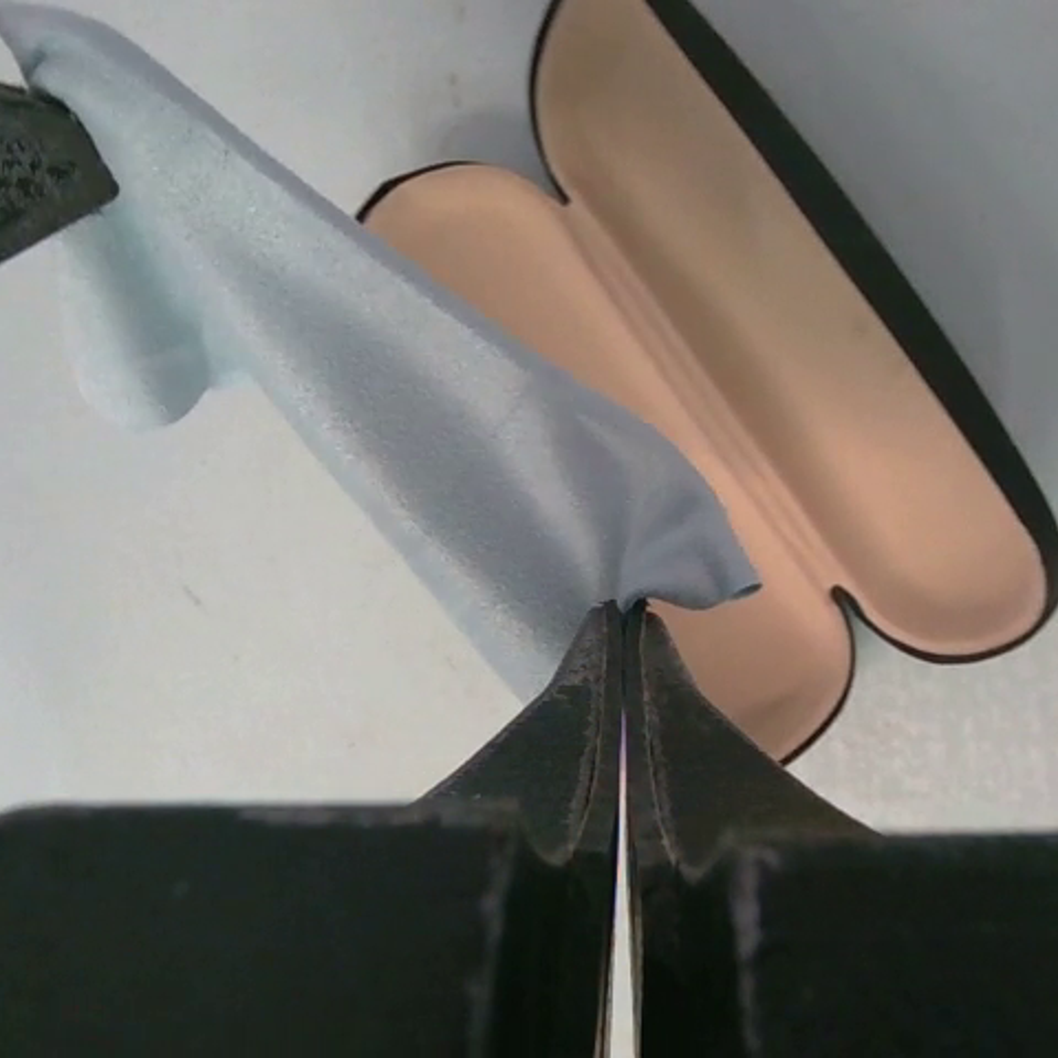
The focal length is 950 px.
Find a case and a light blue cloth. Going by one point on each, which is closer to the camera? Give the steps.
Case: pixel (693, 276), depth ≈ 21.9 cm
Light blue cloth: pixel (552, 516), depth ≈ 14.6 cm
Compare the depths: 14.6 < 21.9
Closer to the camera: light blue cloth
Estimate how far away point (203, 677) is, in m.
0.323
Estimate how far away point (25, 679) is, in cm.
36.2
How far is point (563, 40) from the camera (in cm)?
20.9
